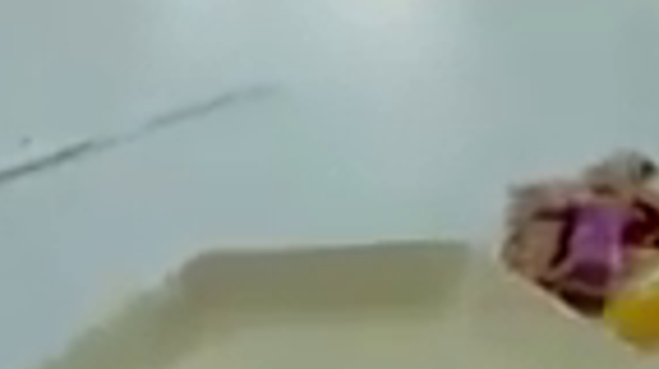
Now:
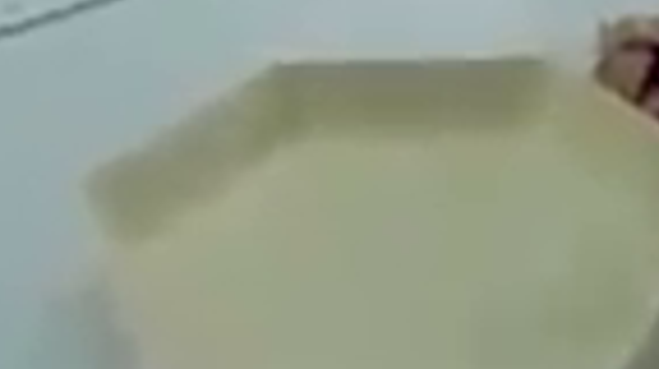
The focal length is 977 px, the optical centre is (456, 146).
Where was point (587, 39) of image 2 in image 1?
[499, 211]
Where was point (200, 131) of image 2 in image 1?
[126, 326]
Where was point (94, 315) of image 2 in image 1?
out of view
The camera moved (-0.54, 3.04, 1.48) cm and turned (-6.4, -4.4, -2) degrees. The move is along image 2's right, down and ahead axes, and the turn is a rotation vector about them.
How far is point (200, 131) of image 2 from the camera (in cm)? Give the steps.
In image 1: (126, 326)
Lens distortion: too large to triangulate
Estimated depth ≈ 36.3 cm
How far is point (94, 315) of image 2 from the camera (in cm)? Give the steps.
In image 1: out of view, so can't triangulate
Estimated depth ≈ 31.0 cm
